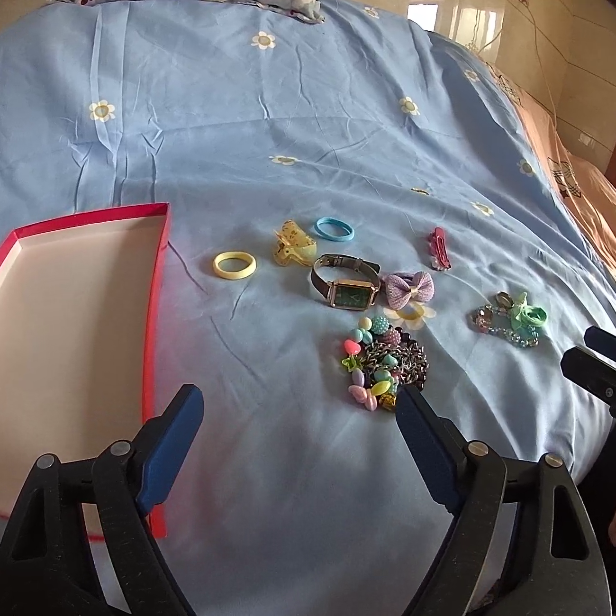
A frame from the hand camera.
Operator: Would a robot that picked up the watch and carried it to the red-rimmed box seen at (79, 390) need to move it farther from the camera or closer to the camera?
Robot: closer
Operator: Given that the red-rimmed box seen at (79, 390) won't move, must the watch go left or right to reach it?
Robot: left
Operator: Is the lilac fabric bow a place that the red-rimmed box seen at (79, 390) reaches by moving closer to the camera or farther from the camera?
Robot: farther
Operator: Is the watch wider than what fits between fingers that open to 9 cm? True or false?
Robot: false
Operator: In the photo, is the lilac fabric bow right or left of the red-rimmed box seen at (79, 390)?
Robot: right
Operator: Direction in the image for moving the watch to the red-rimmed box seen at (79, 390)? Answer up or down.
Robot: down
